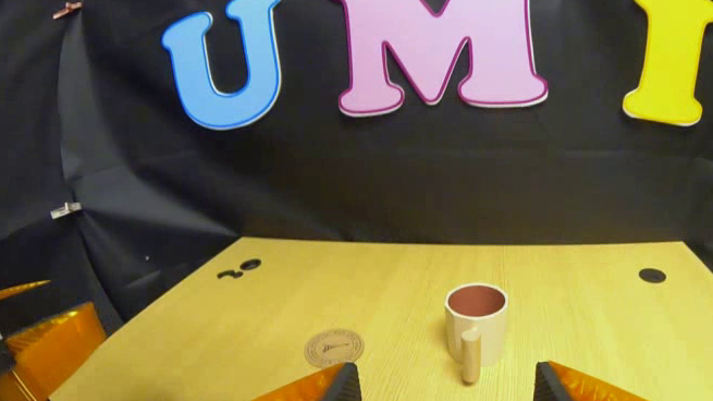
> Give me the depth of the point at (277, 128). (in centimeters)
Maybe 68.3cm.
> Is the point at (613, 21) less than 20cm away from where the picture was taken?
no
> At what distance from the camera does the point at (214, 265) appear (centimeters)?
Its depth is about 83.5cm.
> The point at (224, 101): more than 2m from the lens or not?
no
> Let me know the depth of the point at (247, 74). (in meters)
I'd estimate 0.625m.
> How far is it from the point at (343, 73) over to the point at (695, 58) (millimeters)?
It's about 630mm.
